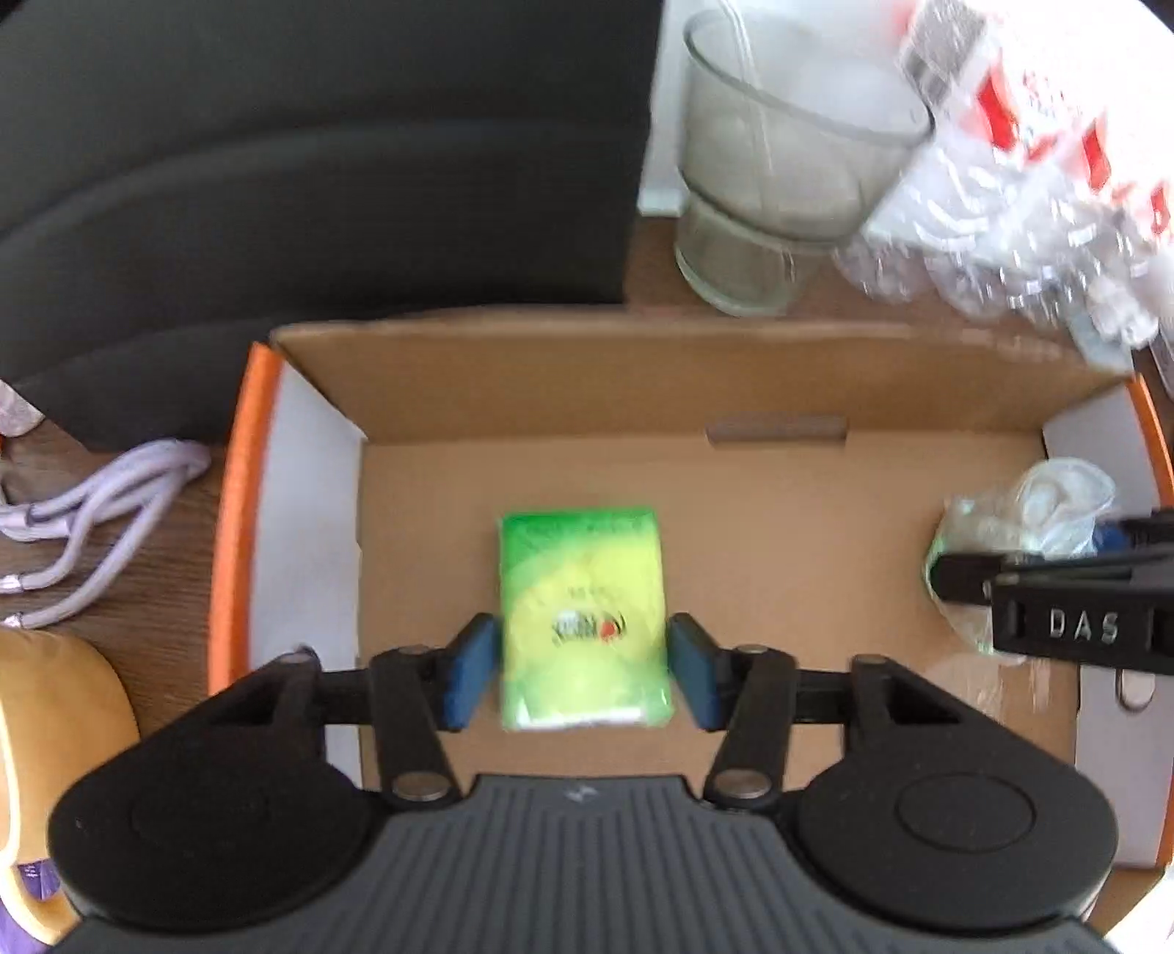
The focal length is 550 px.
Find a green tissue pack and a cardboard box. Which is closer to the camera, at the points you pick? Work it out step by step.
Green tissue pack: pixel (580, 574), depth ≈ 16.2 cm
Cardboard box: pixel (797, 459), depth ≈ 19.8 cm
Comparison: 16.2 < 19.8
Closer to the camera: green tissue pack
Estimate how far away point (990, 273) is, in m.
0.198
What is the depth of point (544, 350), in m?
0.142
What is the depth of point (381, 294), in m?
0.132
